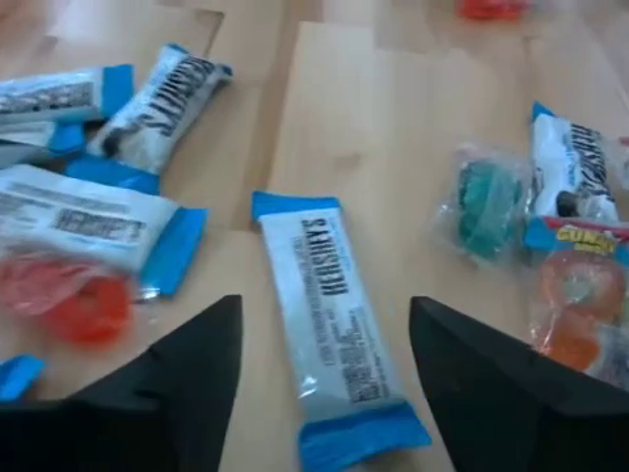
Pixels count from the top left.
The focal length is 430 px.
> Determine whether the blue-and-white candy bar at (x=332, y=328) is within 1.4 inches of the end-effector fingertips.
yes
